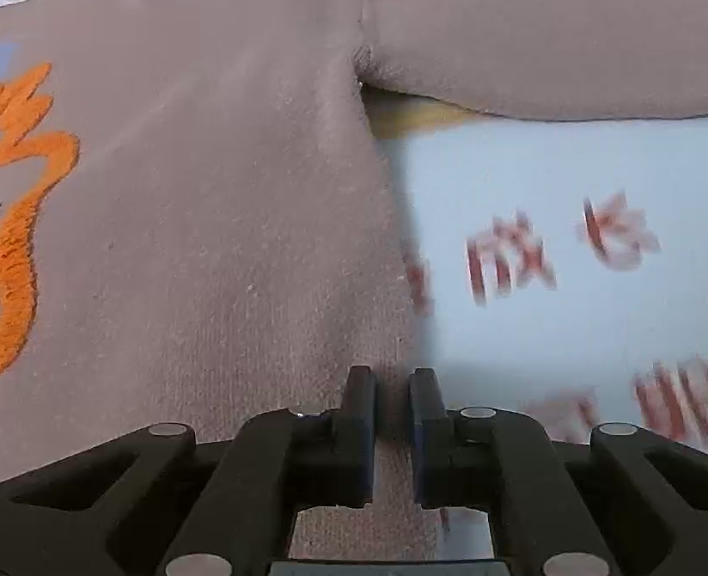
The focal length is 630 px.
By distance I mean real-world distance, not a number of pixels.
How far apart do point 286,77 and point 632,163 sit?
135 millimetres

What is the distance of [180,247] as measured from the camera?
0.617 feet

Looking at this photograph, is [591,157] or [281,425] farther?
[591,157]

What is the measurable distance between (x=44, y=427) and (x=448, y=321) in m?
0.120

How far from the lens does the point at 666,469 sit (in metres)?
0.078

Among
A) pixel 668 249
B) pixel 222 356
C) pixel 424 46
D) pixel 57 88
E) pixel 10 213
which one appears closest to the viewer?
pixel 222 356

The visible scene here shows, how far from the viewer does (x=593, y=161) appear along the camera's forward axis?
0.696ft

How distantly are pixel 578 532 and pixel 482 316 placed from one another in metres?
0.124

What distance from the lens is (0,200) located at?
0.217 m

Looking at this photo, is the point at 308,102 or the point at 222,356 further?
the point at 308,102

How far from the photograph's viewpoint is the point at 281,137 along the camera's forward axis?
0.210 m

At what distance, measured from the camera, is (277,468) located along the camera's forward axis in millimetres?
82

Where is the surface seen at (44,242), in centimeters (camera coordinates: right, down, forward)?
(-10.5, -1.4, 19.8)

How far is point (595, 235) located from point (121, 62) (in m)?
0.217

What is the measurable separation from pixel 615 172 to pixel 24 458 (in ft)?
0.682

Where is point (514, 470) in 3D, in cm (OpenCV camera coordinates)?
(2.1, 2.4, 8.0)

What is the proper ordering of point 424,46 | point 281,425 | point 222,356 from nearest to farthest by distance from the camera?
point 281,425 → point 222,356 → point 424,46

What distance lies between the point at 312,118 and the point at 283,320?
0.085 m

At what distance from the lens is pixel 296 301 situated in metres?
0.172

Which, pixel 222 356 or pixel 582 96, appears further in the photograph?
pixel 582 96

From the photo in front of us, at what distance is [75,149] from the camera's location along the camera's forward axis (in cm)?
23.9

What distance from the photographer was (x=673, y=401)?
0.161 metres

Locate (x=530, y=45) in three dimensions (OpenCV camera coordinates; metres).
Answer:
(0.069, -0.095, 0.232)
